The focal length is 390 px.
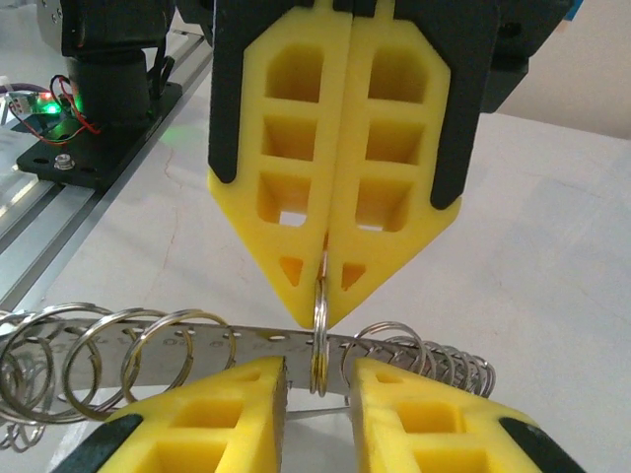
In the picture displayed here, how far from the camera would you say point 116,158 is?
313 millimetres

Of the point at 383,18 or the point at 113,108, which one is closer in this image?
the point at 383,18

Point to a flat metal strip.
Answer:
(261, 340)

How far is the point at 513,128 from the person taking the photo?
1.801 ft

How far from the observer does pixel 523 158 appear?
479mm

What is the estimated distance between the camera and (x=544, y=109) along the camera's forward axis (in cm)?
64.9

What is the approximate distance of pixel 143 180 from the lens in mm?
312

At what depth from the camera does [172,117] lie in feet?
1.304

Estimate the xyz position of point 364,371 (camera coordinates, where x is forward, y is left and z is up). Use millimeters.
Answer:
(81, -11, -28)

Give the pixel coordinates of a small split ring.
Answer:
[319,333]

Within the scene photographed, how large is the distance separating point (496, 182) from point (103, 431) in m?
0.435

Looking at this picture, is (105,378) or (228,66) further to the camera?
(105,378)

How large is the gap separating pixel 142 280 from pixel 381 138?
0.678ft

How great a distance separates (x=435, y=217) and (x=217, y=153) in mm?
45

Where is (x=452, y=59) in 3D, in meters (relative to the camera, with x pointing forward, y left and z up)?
(0.070, -0.025, 0.032)

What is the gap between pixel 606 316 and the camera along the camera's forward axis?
0.290 metres

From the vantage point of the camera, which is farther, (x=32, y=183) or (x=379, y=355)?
(x=32, y=183)

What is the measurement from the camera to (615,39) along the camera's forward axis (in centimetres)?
57.6
